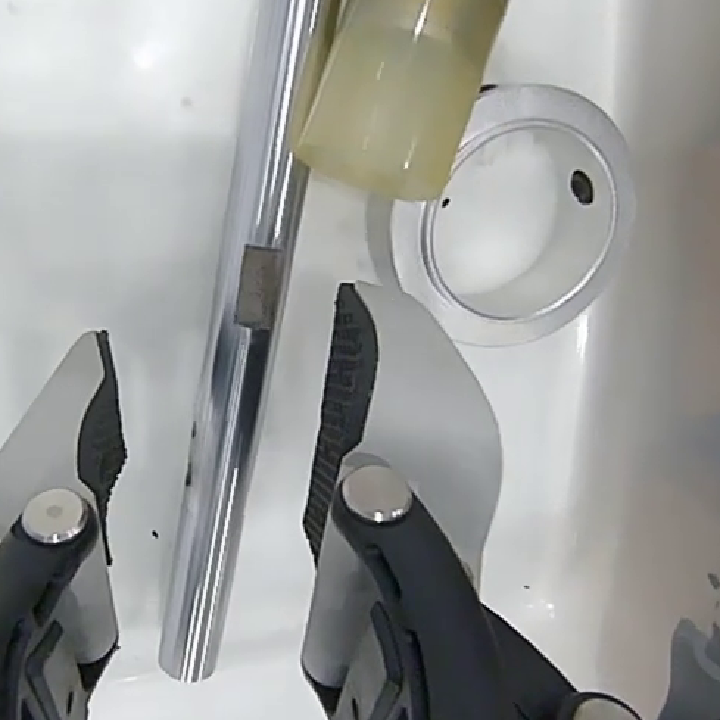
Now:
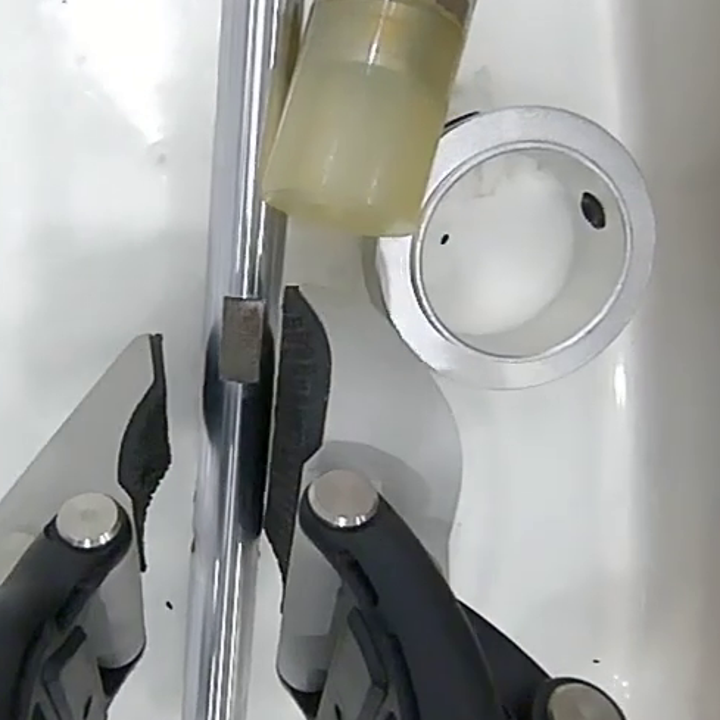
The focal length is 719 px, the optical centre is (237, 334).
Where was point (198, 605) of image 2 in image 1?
[187, 535]
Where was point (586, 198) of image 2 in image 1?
[577, 174]
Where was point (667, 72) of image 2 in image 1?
[664, 65]
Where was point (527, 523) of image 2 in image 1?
hidden
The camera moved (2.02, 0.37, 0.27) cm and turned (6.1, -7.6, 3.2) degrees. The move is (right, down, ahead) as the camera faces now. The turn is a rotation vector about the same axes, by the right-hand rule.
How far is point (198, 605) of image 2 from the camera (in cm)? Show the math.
Same point in image 1: (187, 535)
Lens distortion: small
With the camera's turn undone = (187, 535) rotated by (-6.1, 7.6, -3.2) degrees = (296, 621)
Disparity in x = 296 - 198 = 98 px
Pixels from centre = 296 - 237 = 59 px
Depth = (focal length × move right - pixels from centre × move ahead) / disparity = (719 × 2.02 - 59 × 0.27) / 98 = (1452.38 - 15.93) / 98 = 1436.45 / 98 = 14.7 cm
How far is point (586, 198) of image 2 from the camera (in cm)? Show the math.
Same point in image 1: (577, 174)
Lens distortion: too large to triangulate
Estimated depth ≈ 13.3 cm
